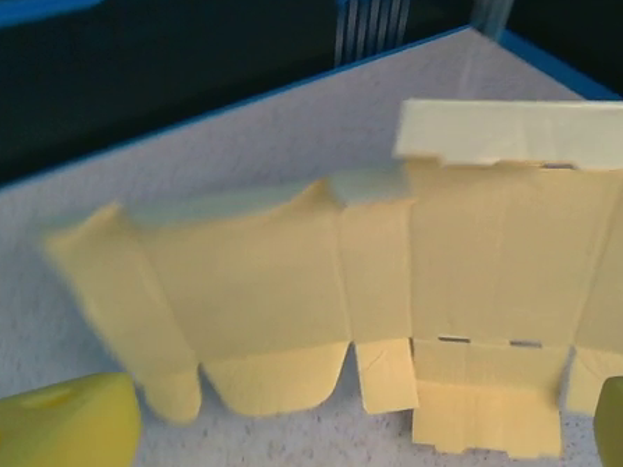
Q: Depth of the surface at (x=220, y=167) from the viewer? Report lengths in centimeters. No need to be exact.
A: 55cm
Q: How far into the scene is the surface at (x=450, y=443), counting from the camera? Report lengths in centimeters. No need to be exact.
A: 35cm
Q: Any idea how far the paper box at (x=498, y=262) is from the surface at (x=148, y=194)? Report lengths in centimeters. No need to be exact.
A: 36cm
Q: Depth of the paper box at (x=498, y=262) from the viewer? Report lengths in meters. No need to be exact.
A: 0.27m
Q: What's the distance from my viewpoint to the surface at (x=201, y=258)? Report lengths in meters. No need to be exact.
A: 0.28m
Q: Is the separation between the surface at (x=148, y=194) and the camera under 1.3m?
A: yep
